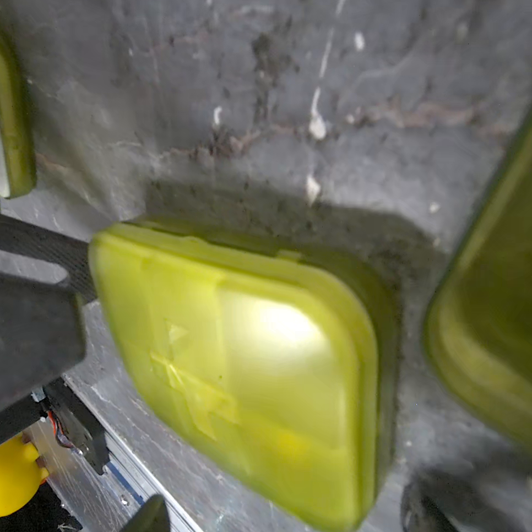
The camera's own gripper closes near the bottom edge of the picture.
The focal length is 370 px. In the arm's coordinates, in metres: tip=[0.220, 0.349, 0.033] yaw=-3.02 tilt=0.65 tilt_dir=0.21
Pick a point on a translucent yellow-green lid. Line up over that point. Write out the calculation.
Translucent yellow-green lid: pixel (248, 342)
Where the gripper would land: (304, 502)
Offset right in the image ≈ -0.015 m
Offset up in the image ≈ 0.042 m
Image right, in the arm's axes = (cos(yaw), sin(yaw)) = (cos(-3.02), sin(-3.02)) = (-0.993, -0.121)
Image up, in the arm's axes = (-sin(yaw), cos(yaw)) = (0.121, -0.993)
Move = offset right · image right + offset up · image up = -0.015 · (-0.993, -0.121) + 0.042 · (0.121, -0.993) = (0.020, -0.040) m
New position = tip + move = (0.220, 0.349) + (0.020, -0.040) = (0.240, 0.309) m
Length of the move = √(0.020² + (-0.040)²) = 0.045 m
Lined up before the move (within 0.02 m)? 0.045 ≥ 0.02, so no
